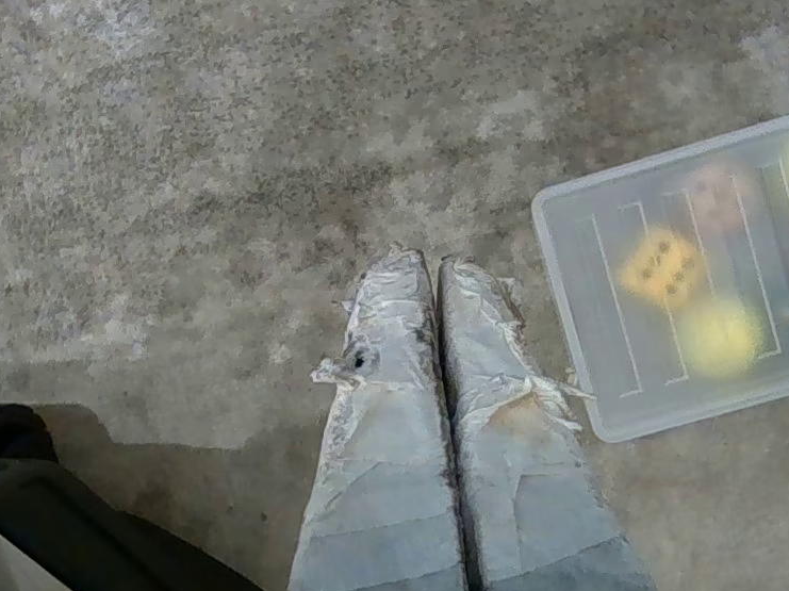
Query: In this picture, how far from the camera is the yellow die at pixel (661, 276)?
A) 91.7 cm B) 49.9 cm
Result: B
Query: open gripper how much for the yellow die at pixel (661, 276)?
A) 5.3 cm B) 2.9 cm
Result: A
